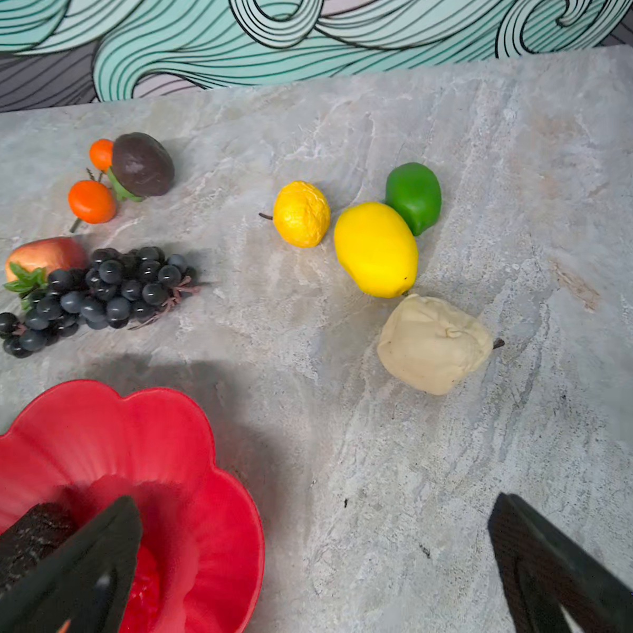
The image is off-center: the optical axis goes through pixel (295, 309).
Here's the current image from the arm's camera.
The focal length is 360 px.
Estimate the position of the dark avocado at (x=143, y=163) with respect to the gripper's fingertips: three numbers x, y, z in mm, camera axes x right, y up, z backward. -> (-172, 191, -266)
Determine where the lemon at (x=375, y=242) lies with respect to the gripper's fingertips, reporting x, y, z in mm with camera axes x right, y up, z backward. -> (50, 102, -190)
